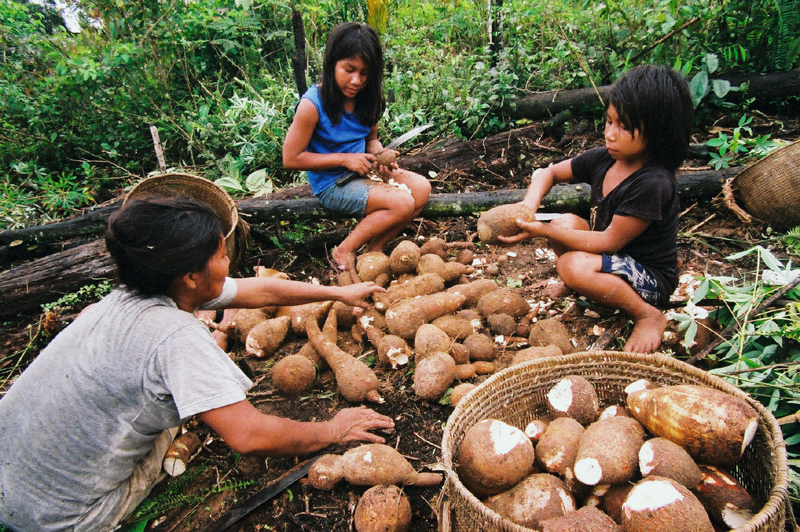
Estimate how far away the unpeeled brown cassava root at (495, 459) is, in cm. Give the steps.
Endpoints: (485, 419), (485, 497)
Real size ≈ 25.9 cm
Size in pixels = 497 - 419 = 78 px
Focal length ≈ 460 px
Distance from the camera = focal length × real size / size in pixels = 460 × 25.9 / 78 = 152.7 cm
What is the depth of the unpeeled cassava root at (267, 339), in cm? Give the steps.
Endpoints: (286, 315), (257, 357)
Real size ≈ 28.9 cm
Size in pixels = √((286 - 257)² + (357 - 315)²) = 51 px
Distance from the camera = focal length × real size / size in pixels = 460 × 28.9 / 51 = 260.7 cm
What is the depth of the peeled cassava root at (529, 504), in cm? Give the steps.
Endpoints: (502, 516), (564, 482)
Real size ≈ 22.6 cm
Size in pixels = √((564 - 502)² + (516 - 482)²) = 71 px
Distance from the camera = focal length × real size / size in pixels = 460 × 22.6 / 71 = 146.4 cm
